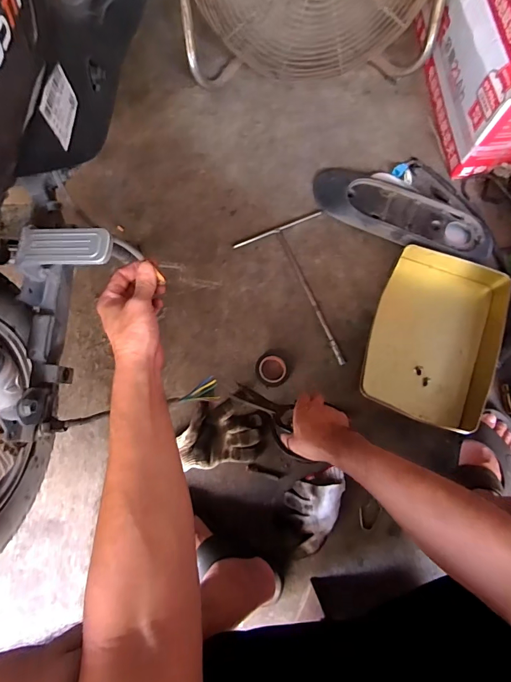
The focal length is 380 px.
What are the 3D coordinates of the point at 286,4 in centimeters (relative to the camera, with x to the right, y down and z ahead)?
(5.4, -58.2, 66.0)

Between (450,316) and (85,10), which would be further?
(450,316)

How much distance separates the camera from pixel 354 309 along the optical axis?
0.746 metres

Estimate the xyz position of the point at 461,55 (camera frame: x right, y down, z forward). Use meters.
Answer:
(0.397, -0.550, 0.734)

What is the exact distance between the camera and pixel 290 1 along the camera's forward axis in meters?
0.657

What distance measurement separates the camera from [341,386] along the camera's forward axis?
2.332 feet

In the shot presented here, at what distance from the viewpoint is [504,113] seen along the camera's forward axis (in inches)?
25.70

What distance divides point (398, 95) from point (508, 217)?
1.238 feet

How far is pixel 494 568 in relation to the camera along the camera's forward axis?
32.4 centimetres

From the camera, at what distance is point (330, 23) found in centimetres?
69.6

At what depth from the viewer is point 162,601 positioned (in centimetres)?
30.3

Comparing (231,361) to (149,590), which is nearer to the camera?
(149,590)

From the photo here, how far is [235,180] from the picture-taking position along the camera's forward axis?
2.654 feet

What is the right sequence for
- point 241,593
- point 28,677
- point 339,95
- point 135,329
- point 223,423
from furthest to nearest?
point 339,95
point 223,423
point 241,593
point 135,329
point 28,677

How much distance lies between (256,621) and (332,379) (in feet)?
1.386

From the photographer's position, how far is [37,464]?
1.921ft

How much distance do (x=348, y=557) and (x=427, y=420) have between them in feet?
0.902

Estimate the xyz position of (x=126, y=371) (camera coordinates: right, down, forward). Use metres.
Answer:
(-0.132, 0.031, 0.390)

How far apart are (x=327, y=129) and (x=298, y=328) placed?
46.2 centimetres

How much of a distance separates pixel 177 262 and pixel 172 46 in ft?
1.959

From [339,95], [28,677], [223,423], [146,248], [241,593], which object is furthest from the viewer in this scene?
[339,95]

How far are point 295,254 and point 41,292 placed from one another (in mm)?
474

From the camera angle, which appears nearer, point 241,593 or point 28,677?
point 28,677
